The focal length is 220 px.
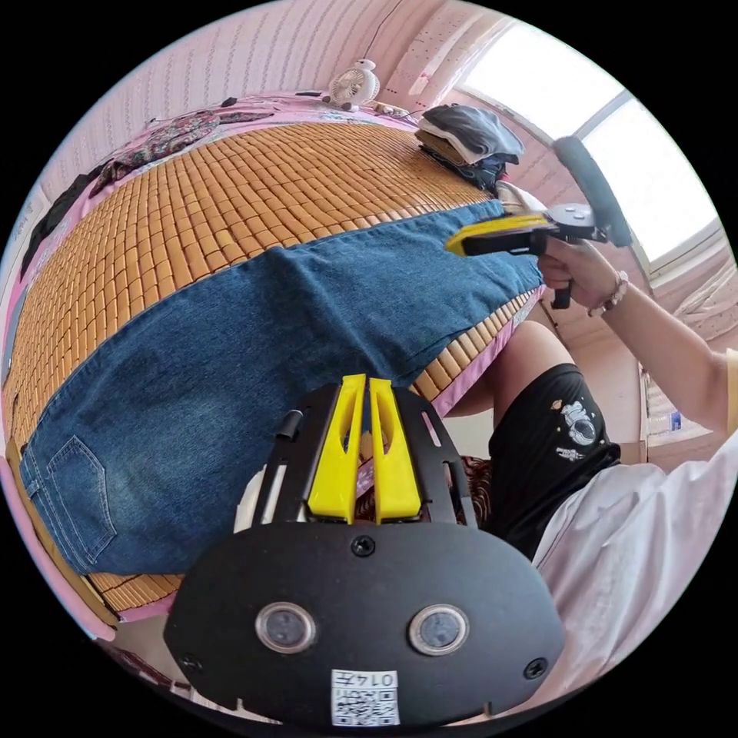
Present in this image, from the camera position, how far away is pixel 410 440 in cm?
8.3

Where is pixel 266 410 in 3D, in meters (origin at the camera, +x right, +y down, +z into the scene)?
(-0.087, 0.028, 0.167)

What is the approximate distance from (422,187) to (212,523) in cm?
63.9

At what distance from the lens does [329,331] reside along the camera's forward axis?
0.201 metres

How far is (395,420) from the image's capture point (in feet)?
0.305

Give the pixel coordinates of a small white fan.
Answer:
(355, 84)

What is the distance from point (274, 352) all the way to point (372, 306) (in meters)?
0.110

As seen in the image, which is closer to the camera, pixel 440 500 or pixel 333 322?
pixel 440 500

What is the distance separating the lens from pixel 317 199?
0.273 meters

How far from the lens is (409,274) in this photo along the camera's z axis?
10.01 inches

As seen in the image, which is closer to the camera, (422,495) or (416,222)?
(422,495)

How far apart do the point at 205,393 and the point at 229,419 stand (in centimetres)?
3.2

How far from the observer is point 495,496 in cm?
24.8

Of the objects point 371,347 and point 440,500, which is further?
point 371,347

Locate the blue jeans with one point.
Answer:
[254,361]

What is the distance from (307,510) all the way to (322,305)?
0.605 feet

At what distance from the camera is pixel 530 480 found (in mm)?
208

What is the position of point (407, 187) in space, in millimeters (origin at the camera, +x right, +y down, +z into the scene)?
(78, -396, 346)

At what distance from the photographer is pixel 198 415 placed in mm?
148
